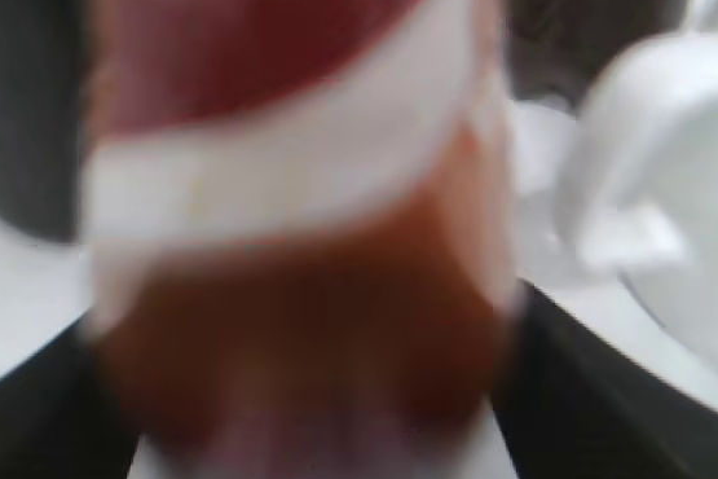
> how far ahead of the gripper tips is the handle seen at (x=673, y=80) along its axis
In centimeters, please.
1.4cm
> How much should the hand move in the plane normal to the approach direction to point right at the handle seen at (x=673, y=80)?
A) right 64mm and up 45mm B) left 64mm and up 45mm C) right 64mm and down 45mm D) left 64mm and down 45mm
A) right 64mm and up 45mm
